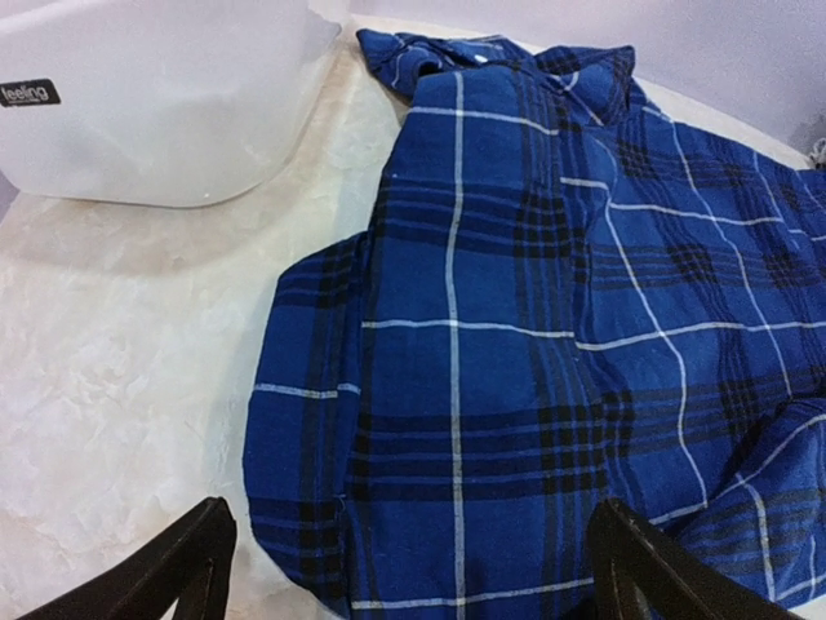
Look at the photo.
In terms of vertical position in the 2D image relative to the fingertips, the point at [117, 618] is further down.
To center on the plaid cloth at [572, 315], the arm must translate right.
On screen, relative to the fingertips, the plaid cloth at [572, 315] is higher.
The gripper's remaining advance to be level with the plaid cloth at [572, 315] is 13.9 cm.
